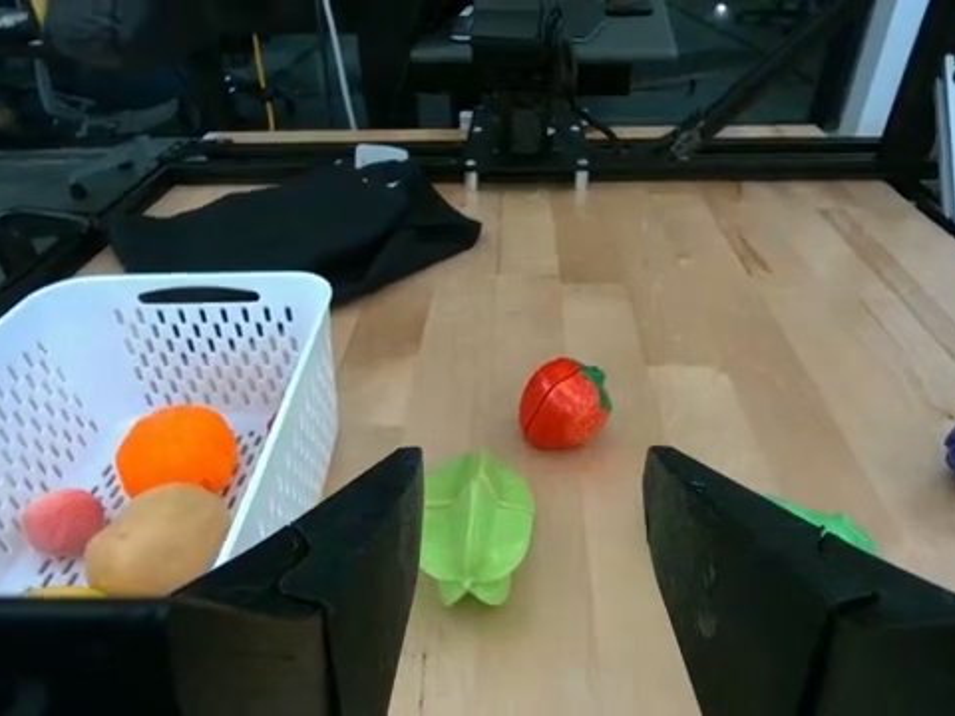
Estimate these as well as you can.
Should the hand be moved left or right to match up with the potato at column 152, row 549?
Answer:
left
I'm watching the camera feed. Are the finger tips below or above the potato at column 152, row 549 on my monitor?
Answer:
above
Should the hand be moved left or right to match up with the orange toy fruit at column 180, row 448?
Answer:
left
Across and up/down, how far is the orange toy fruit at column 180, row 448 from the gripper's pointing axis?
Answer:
left by 14.6 cm, then down by 7.9 cm
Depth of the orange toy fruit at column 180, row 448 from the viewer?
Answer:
28.9 cm
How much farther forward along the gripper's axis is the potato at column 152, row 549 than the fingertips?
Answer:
10.5 cm
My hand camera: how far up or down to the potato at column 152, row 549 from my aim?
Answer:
down by 9.2 cm
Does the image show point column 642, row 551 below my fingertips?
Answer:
yes
